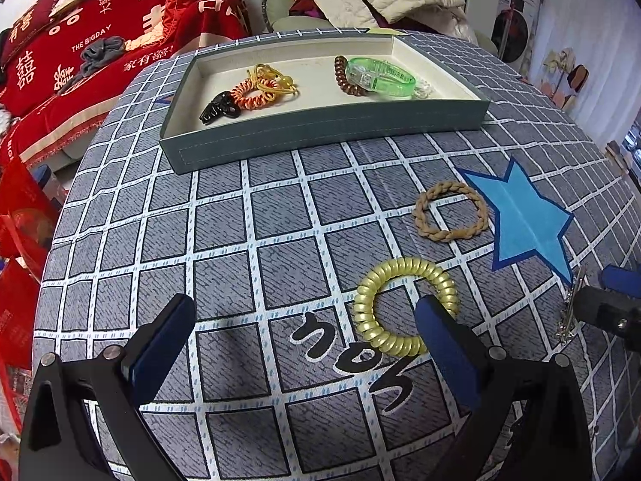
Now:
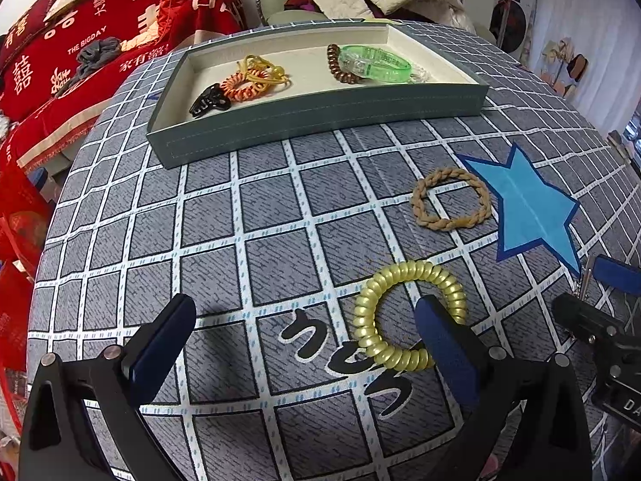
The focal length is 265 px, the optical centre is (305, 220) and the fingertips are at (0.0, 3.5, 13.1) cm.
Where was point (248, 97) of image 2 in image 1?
[257, 105]
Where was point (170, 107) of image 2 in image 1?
[180, 112]
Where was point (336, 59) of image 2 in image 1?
[343, 71]
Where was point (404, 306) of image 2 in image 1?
[406, 310]
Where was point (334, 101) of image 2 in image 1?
[341, 114]
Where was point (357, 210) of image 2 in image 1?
[363, 220]
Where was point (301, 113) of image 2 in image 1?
[310, 125]
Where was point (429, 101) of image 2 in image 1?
[432, 116]
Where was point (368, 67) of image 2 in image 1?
[374, 81]
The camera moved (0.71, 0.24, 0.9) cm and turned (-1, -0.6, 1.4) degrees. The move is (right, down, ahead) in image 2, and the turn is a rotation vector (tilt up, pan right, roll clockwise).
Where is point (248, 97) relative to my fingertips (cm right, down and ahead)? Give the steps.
Match in image 1: (257, 105)
Lens distortion: too large to triangulate
Estimated depth ≈ 21.9 cm
Right of the camera ≈ -5.2 cm
Down from the camera ≈ -11.2 cm
From the fingertips = (right, down, depth) - fingertips = (-5.2, -11.2, 21.9) - (0.0, 3.5, 13.1) = (-5.2, -14.7, 8.8) cm
Would the fingertips close on that exact spot? no
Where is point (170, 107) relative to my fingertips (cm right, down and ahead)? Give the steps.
Match in image 1: (180, 112)
Lens distortion: too large to triangulate
Estimated depth ≈ 20.4 cm
Right of the camera ≈ -12.4 cm
Down from the camera ≈ -10.4 cm
From the fingertips = (right, down, depth) - fingertips = (-12.4, -10.4, 20.4) - (0.0, 3.5, 13.1) = (-12.4, -13.9, 7.3) cm
Would the fingertips close on that exact spot? no
